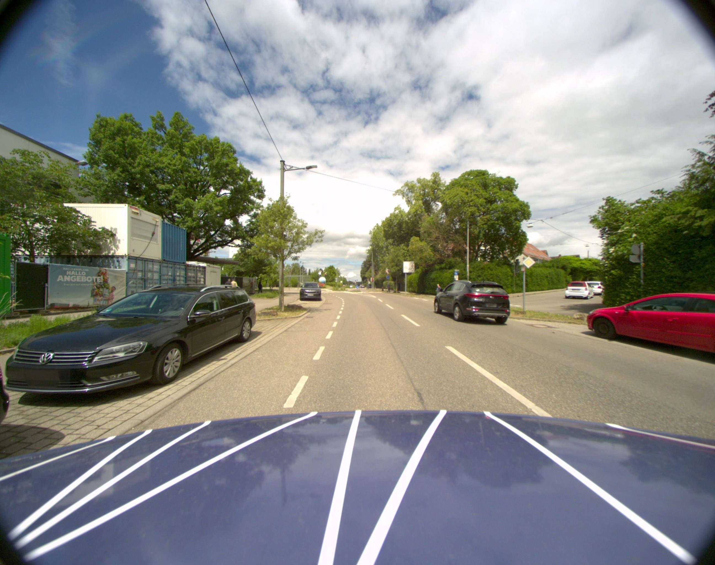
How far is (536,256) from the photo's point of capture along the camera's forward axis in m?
59.4

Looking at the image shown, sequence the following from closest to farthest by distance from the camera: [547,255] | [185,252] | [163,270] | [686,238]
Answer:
[686,238] < [163,270] < [185,252] < [547,255]

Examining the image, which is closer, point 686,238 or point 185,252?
point 686,238

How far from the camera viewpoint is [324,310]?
1578 cm

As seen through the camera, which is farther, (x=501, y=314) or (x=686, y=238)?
(x=686, y=238)

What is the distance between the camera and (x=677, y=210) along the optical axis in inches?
372

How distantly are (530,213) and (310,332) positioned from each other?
30.2 meters

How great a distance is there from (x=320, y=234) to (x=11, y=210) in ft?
46.8

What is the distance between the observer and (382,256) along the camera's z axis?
7992 cm

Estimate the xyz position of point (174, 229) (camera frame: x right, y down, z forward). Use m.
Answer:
(-12.72, -3.87, 17.34)

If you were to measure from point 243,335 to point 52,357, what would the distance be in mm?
3490

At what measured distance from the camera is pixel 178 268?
17.8 meters

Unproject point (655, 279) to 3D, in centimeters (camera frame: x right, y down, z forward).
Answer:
(1118, -23, 948)

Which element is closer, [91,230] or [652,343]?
[652,343]

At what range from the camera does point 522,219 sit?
1111 inches

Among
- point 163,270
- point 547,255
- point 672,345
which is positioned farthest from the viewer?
point 547,255

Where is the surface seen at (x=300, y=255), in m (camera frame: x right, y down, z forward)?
(-2.90, -1.50, 12.52)

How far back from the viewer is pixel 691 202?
869cm

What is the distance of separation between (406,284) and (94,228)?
42.8m

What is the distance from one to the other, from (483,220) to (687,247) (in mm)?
20402

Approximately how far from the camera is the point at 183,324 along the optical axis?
438 cm

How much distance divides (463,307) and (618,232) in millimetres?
9783

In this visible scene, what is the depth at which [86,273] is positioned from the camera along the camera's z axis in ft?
37.9
